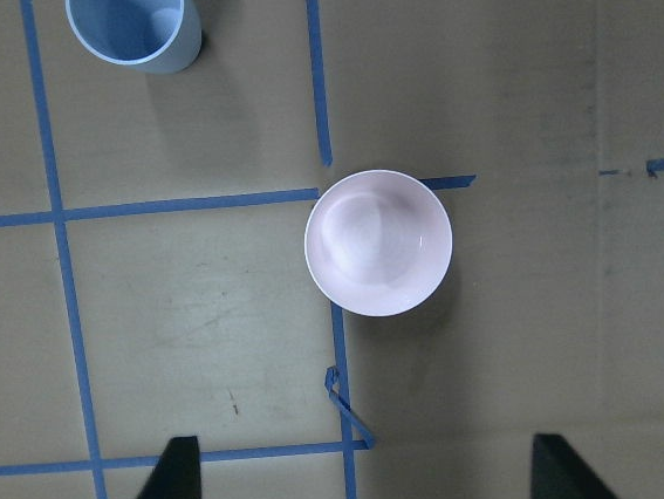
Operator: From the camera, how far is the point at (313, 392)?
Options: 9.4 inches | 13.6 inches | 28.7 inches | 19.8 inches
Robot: 19.8 inches
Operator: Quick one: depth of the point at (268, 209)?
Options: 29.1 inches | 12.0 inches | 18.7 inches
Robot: 18.7 inches
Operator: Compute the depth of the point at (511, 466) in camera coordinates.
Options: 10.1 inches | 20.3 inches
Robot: 20.3 inches
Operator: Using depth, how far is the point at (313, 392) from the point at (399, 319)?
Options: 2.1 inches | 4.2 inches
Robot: 4.2 inches
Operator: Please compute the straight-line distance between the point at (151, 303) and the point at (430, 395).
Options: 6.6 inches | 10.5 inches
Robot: 10.5 inches
